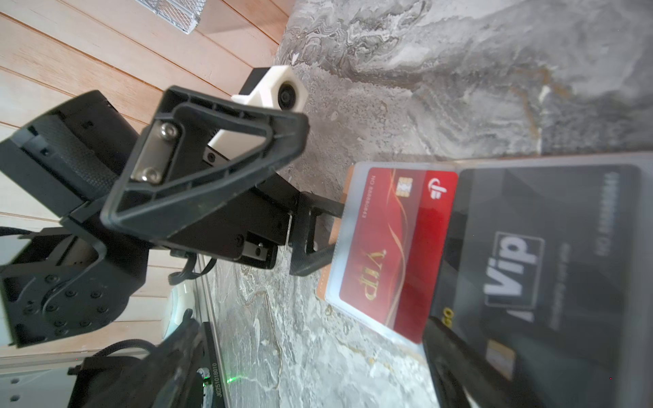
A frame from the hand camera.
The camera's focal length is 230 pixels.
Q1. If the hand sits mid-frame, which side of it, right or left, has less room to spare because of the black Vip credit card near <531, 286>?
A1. Right

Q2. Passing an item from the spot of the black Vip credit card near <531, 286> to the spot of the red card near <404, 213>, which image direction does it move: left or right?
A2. Left

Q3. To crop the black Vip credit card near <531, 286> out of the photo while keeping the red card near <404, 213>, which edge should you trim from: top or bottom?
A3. Bottom

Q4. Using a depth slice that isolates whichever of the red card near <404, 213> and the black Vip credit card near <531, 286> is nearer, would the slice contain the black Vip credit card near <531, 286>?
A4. Yes

